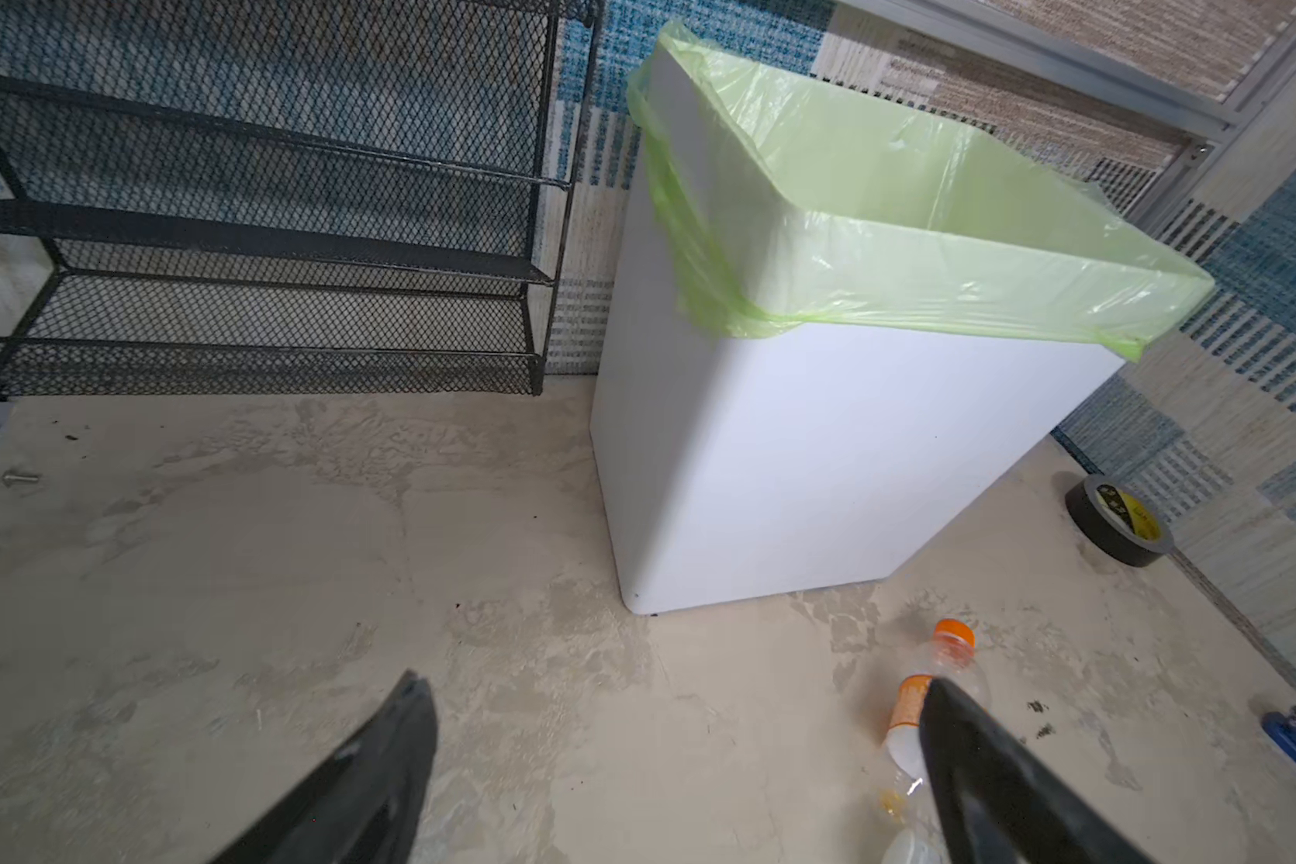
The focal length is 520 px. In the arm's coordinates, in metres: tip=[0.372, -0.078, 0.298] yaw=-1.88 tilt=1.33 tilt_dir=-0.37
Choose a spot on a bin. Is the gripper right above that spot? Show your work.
Bin: at (833, 452)
Going straight down, the gripper lands: below the image
Gap right in the image: about 0.119 m
Gap up in the image: about 0.171 m
Image right, in the arm's axes = (cos(yaw), sin(yaw)) = (cos(-1.88), sin(-1.88)) = (-0.304, -0.953)
Image up, in the arm's axes = (-sin(yaw), cos(yaw)) = (0.953, -0.304)
Move = gap right * image right + gap up * image up = 0.119 * (-0.304, -0.953) + 0.171 * (0.953, -0.304) = (0.127, -0.165) m
Target = tip + move = (0.372, -0.078) + (0.127, -0.165) = (0.499, -0.243) m
Distance to move = sqrt(0.127^2 + (-0.165)^2) = 0.208 m
Lined up (within 0.02 m)? 0.208 >= 0.02, so no
